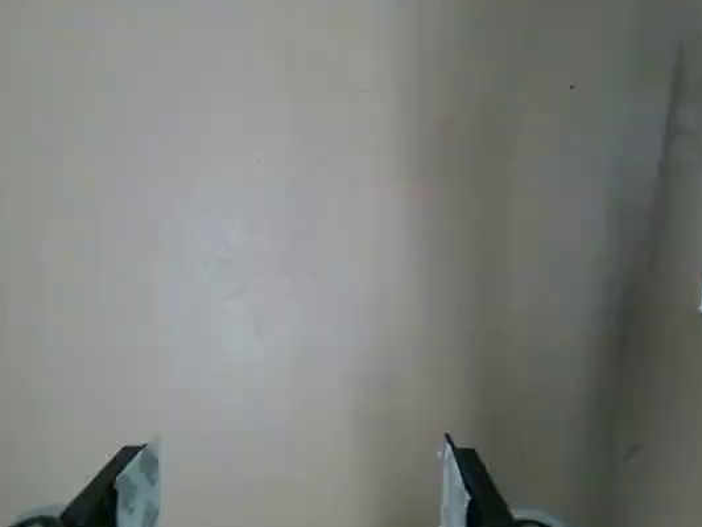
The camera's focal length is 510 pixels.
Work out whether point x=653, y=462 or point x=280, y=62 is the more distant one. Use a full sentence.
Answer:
Of the pair point x=653, y=462 and point x=280, y=62, the one farther out is point x=653, y=462.
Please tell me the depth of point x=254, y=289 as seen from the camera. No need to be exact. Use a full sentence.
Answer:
The z-distance from the camera to point x=254, y=289 is 21 in.
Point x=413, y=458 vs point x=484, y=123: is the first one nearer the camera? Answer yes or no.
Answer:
No
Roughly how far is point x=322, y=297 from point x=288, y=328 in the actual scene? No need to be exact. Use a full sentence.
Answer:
In the real scene, point x=322, y=297 and point x=288, y=328 are separated by 2 in, point to point.
